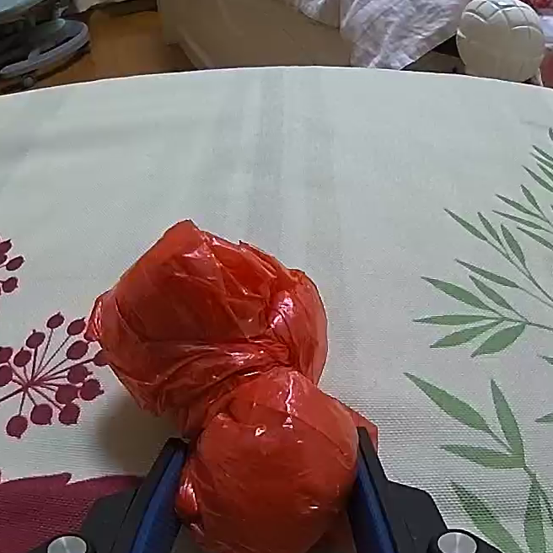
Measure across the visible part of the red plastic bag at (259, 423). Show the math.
Real size ≈ 7.0 cm
Edge pixels: (165, 231), (318, 543)
Size in the image = sqrt((318 - 165)^2 + (543 - 231)^2) = 347 px
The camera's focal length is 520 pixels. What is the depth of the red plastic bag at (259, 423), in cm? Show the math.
Depth = focal length * real size / size in the image = 520 * 7.0 / 347 = 10.5 cm
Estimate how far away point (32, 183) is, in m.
0.209
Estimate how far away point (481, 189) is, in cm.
19.6
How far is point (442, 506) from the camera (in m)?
0.114
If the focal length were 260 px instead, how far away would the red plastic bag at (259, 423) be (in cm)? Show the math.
Depth = focal length * real size / size in the image = 260 * 7.0 / 347 = 5.2 cm
